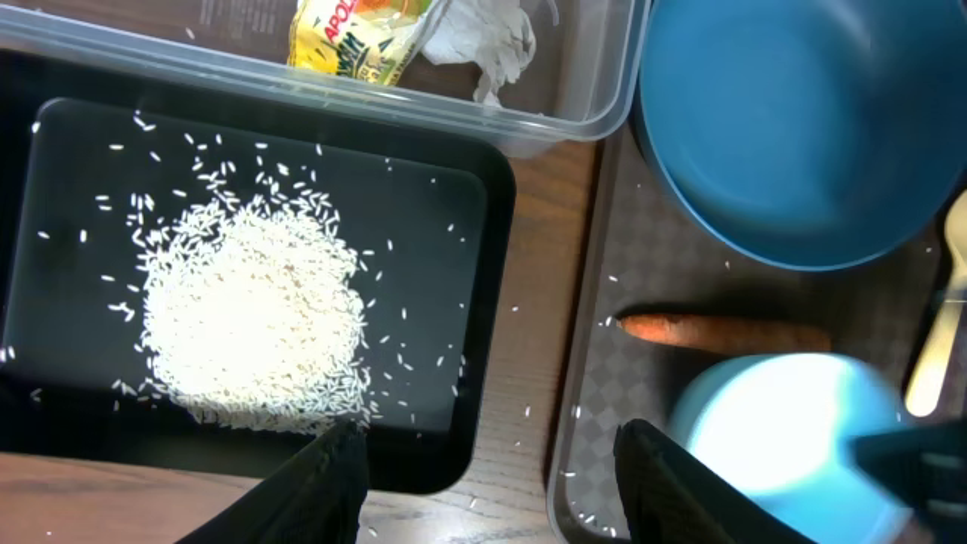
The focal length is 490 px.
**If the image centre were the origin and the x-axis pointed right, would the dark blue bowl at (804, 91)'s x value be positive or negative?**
Positive

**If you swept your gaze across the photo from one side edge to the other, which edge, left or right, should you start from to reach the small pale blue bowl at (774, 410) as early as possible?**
Right

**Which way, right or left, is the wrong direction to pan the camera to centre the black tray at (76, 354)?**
Right

